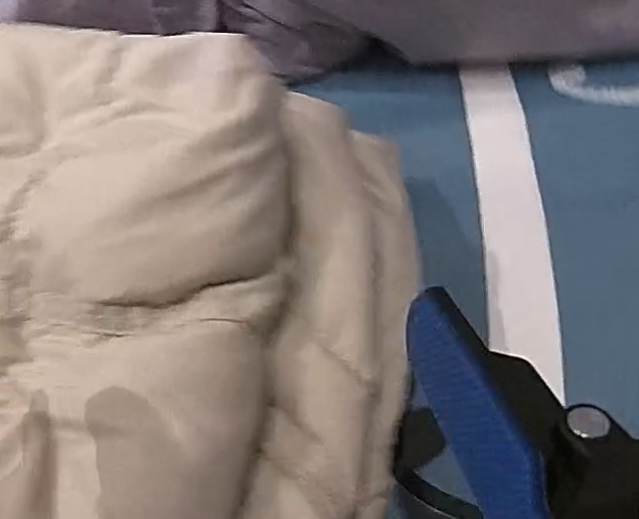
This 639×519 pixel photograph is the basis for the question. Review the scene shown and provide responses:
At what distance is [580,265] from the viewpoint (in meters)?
0.236

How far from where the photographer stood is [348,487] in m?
0.156

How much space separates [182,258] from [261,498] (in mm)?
64

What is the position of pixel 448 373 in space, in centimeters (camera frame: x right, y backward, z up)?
(2.3, -10.5, -2.0)

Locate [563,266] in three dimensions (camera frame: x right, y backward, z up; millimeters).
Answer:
(100, -239, -7)

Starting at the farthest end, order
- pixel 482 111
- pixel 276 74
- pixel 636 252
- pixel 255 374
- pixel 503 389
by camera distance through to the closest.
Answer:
pixel 276 74, pixel 482 111, pixel 636 252, pixel 255 374, pixel 503 389

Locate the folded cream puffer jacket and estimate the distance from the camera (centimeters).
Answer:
(95, 302), 14.9 centimeters

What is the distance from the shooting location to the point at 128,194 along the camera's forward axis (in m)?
0.152

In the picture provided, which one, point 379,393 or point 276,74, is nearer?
point 379,393

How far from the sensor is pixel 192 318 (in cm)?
14.9

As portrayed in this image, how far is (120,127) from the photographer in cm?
16.3

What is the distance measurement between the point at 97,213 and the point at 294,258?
5.7 cm

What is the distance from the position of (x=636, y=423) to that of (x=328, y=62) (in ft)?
0.827

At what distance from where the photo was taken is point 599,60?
0.288 m

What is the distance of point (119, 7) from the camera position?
0.318m

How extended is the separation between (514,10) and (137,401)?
9.37 inches

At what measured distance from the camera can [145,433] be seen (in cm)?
13.0

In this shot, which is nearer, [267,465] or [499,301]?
[267,465]
